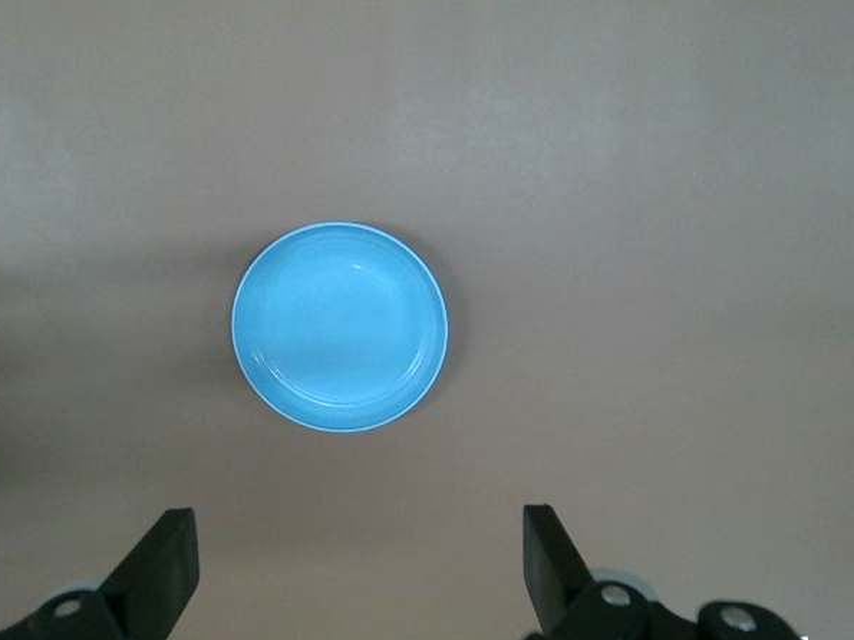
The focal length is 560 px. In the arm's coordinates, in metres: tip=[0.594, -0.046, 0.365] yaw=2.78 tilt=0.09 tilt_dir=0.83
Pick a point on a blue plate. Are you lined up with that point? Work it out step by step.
Blue plate: at (339, 326)
Going straight down, the gripper lands at: (395, 299)
Gap right in the picture ≈ -0.052 m
Gap up in the picture ≈ -0.025 m
Picture right, in the arm's axes = (cos(yaw), sin(yaw)) = (cos(2.78), sin(2.78)) = (-0.935, 0.354)
Picture up, in the arm's axes = (-sin(yaw), cos(yaw)) = (-0.354, -0.935)
Move = gap right × picture right + gap up × picture up = -0.052 × (-0.935, 0.354) + (-0.025) × (-0.354, -0.935) = (0.057, 0.005) m
Goal = tip + move = (0.594, -0.046) + (0.057, 0.005) = (0.651, -0.041) m
Length of the move = √(0.057² + 0.005²) = 0.057 m
Lined up (within 0.02 m)? 0.057 ≥ 0.02, so no
